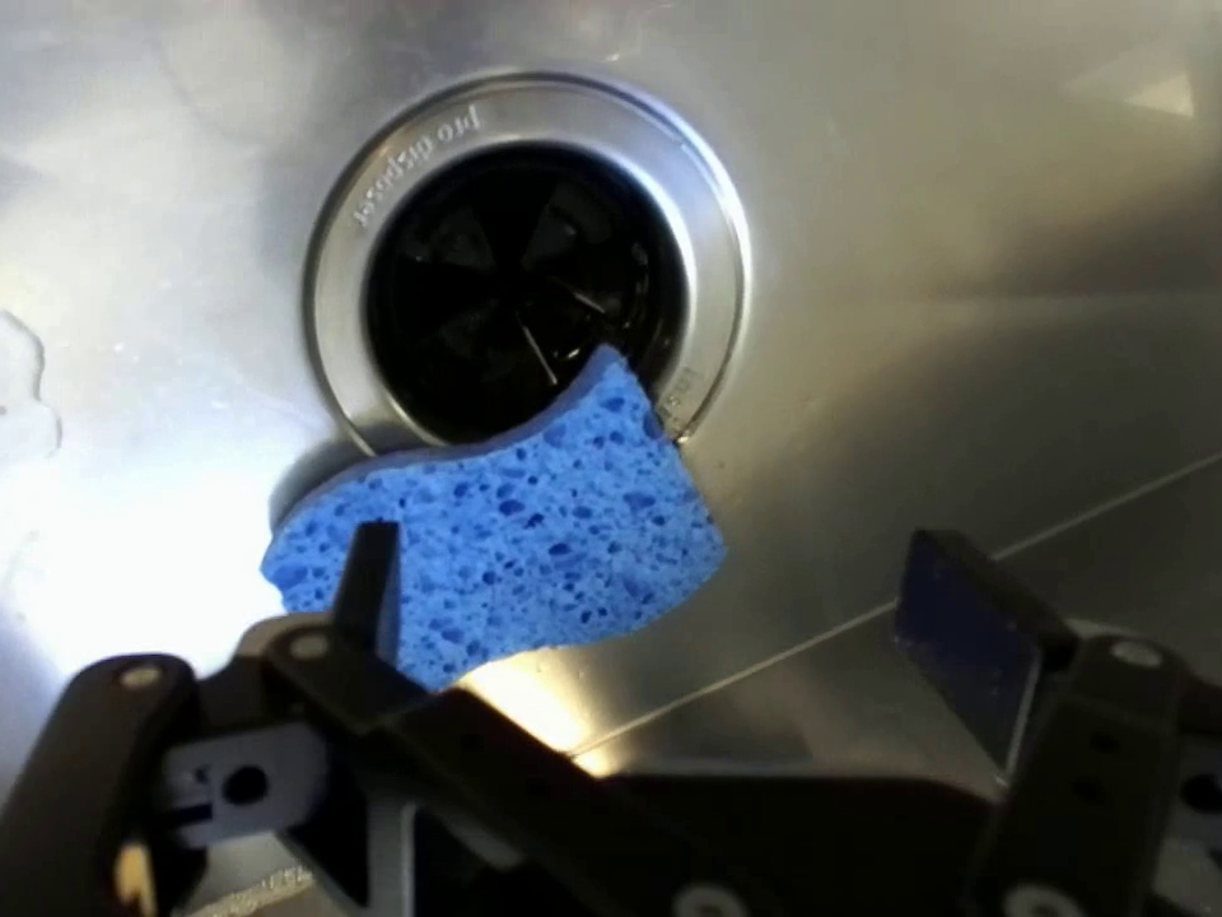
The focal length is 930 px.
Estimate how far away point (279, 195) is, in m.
0.230
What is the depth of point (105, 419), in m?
0.248
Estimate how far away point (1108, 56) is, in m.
0.234
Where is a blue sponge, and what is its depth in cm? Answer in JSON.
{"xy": [560, 539], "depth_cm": 25.6}
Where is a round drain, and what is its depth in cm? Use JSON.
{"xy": [532, 240], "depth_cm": 27.3}
